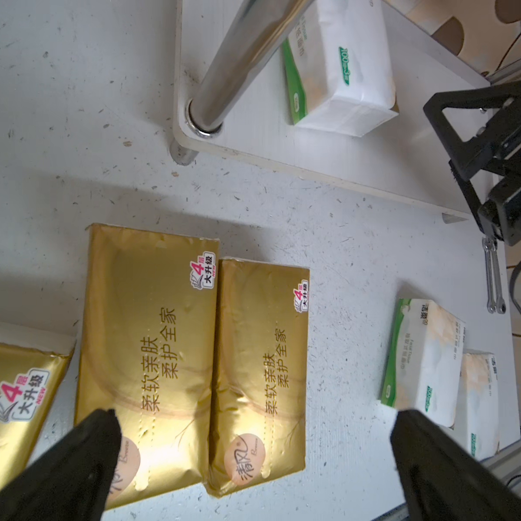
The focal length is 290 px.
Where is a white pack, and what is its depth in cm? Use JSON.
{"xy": [334, 49], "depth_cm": 21.7}
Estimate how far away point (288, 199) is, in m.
0.336
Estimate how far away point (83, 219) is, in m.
0.232
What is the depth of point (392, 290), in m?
0.415
